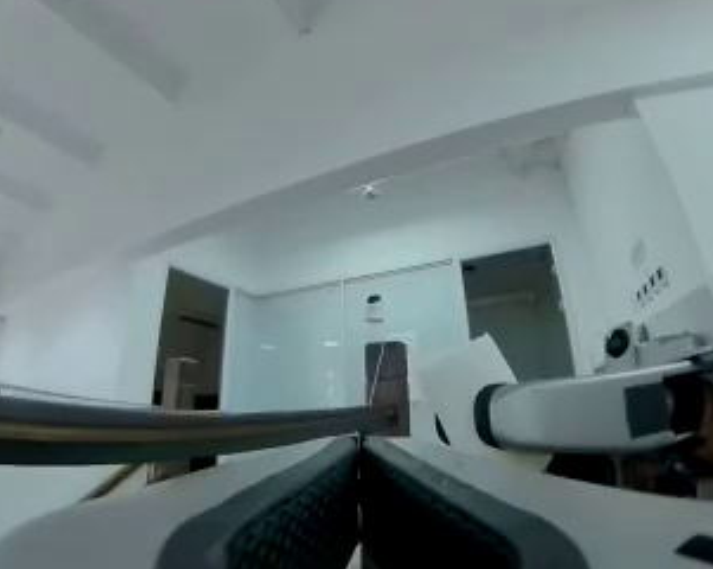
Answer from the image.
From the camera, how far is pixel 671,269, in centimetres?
about 157.2 centimetres

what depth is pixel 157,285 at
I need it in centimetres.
about 371.1 centimetres

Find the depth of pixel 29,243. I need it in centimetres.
about 490.4 centimetres

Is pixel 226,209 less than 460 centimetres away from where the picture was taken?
yep

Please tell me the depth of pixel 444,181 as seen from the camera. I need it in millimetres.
about 4460 millimetres

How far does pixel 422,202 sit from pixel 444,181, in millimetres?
about 401 millimetres

